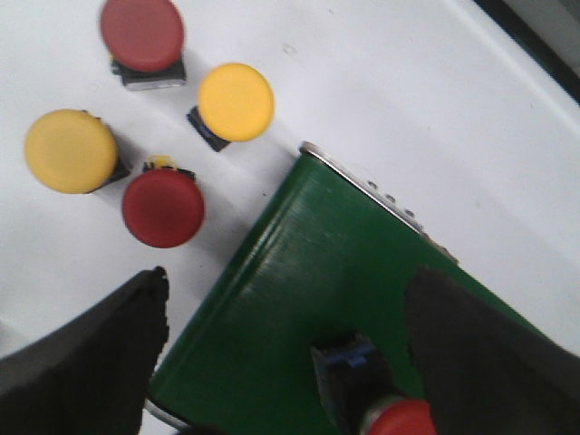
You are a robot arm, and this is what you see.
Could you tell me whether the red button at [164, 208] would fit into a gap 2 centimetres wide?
no
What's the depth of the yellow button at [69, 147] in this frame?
roughly 20.2 centimetres
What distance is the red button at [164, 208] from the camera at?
roughly 21.3 centimetres
